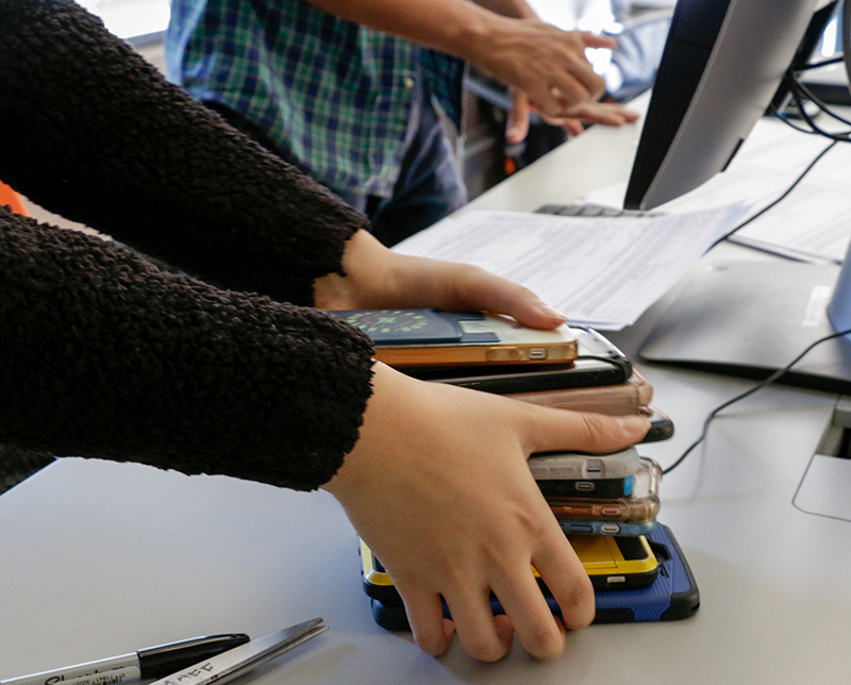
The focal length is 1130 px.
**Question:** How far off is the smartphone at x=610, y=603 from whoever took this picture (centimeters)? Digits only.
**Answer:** 49.2

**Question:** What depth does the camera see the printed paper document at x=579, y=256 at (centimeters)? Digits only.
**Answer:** 82.9

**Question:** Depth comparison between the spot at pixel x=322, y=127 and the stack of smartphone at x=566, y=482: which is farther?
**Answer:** spot at pixel x=322, y=127

